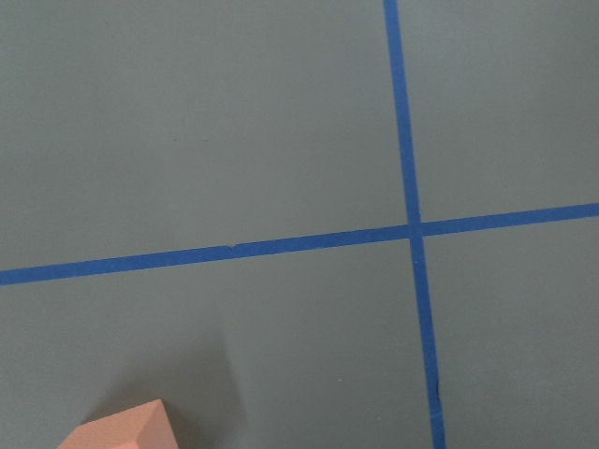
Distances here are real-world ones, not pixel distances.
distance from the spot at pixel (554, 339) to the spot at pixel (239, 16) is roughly 328 millimeters
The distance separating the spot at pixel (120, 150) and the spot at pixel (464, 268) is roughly 258 millimeters.
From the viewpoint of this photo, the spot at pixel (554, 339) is 325 millimeters away.
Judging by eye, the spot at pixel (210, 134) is 301 millimeters from the camera.
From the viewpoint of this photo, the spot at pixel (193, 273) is 303 millimeters away.
